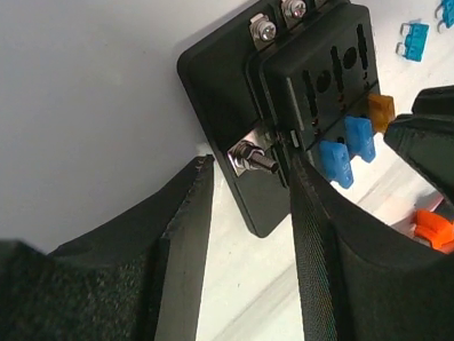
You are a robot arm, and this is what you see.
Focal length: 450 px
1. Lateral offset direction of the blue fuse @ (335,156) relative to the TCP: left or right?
Right.
